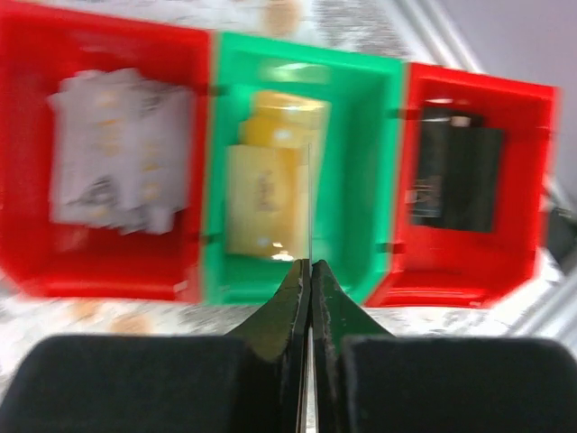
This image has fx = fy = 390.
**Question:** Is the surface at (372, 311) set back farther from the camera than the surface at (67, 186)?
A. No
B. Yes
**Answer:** B

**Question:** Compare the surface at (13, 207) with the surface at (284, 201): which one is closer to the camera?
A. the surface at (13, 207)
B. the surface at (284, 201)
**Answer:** A

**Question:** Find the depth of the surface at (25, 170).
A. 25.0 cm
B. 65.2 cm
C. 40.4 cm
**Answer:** A

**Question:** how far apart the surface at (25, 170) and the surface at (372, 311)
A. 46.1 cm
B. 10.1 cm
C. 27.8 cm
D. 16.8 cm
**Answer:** C

